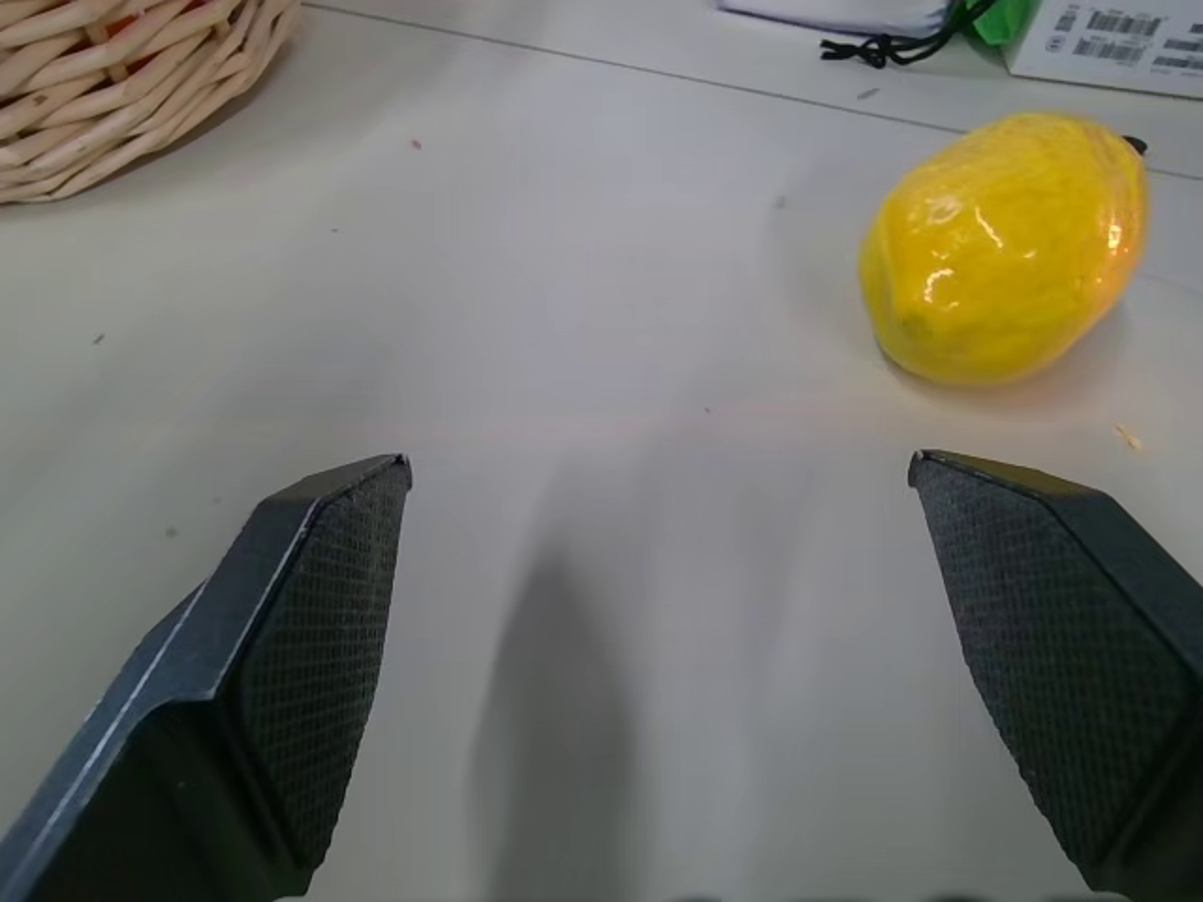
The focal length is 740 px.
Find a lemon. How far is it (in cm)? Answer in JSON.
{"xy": [1004, 245], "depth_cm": 15.0}
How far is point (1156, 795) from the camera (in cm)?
6.1
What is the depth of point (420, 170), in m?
0.22
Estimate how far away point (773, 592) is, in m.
0.14
